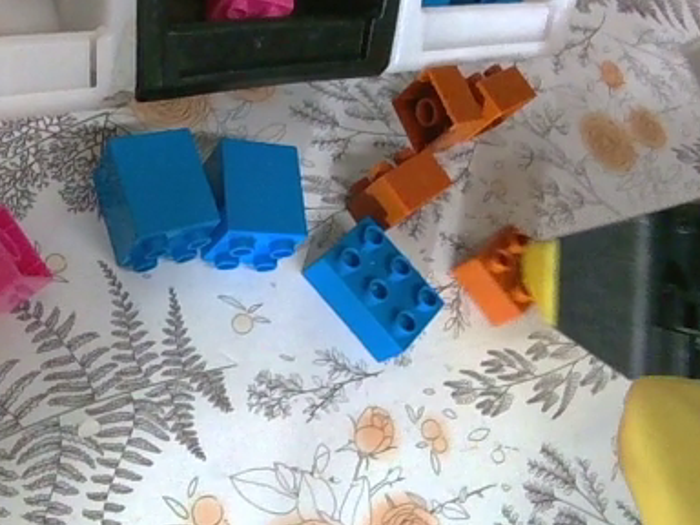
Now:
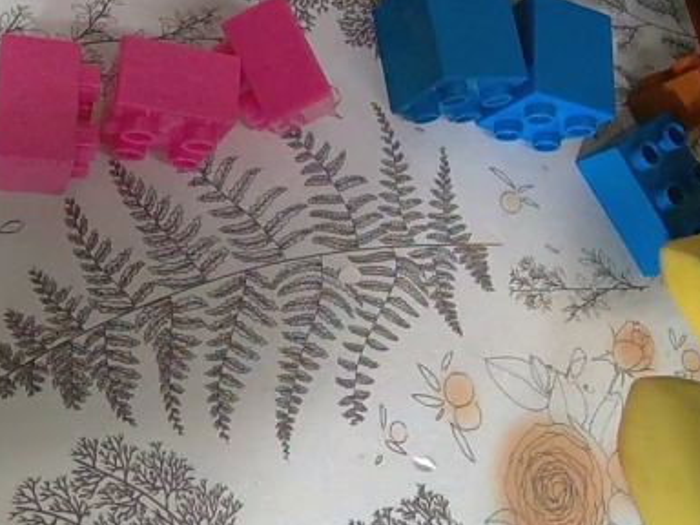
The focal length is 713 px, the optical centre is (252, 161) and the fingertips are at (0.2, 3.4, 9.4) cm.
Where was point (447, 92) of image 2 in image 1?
[148, 246]
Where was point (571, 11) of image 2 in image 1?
[257, 151]
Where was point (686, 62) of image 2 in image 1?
[377, 169]
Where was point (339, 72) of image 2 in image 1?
[63, 239]
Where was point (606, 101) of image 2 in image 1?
[298, 224]
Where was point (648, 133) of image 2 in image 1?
[351, 239]
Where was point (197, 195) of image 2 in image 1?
out of view
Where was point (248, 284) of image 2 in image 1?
out of view
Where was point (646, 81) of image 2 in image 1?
[356, 186]
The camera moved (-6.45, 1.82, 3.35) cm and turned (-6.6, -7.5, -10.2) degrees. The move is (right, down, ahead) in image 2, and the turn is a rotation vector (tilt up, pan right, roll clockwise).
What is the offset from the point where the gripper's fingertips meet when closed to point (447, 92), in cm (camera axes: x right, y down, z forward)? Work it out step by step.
Same point in image 1: (148, 246)
Lens distortion: small
With the camera's turn undone = (148, 246) rotated by (6.6, 7.5, 10.2) degrees = (236, 152)
Shift in x = 236 - 447 = -211 px
Pixels from centre = 236 - 252 = -16 px
Depth = (focal length · move right - pixels from centre · move ahead) / shift = (713 · (-6.45) - (-16) · 3.35) / (-211) = (-4598.85 - (-53.6)) / (-211) = -4545.25 / (-211) = 21.5 cm
Right of the camera = (x - centre x) · depth / focal length = (447 - 252) · 21.5 / 713 = 5.9 cm
Down from the camera = (y - centre y) · depth / focal length = (92 - 161) · 21.5 / 713 = -2.1 cm
Offset = (right, down, depth) - fingertips = (5.9, -2.1, 21.5) - (0.2, 3.4, 9.4) = (5.7, -5.5, 12.1) cm
Between the fingers? no
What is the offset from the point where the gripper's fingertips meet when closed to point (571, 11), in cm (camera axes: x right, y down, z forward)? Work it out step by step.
Same point in image 1: (257, 151)
Lens distortion: small
With the camera's turn undone = (257, 151) rotated by (6.6, 7.5, 10.2) degrees = (360, 78)
Shift in x = 360 - 571 = -211 px
Pixels from centre = 360 - 252 = 108 px
Depth = (focal length · move right - pixels from centre · move ahead) / shift = (713 · (-6.45) - 108 · 3.35) / (-211) = (-4598.85 - 361.8) / (-211) = -4960.65 / (-211) = 23.5 cm
Right of the camera = (x - centre x) · depth / focal length = (571 - 252) · 23.5 / 713 = 10.5 cm
Down from the camera = (y - centre y) · depth / focal length = (11 - 161) · 23.5 / 713 = -4.9 cm
Offset = (right, down, depth) - fingertips = (10.5, -4.9, 23.5) - (0.2, 3.4, 9.4) = (10.3, -8.3, 14.1) cm
Between the fingers? no
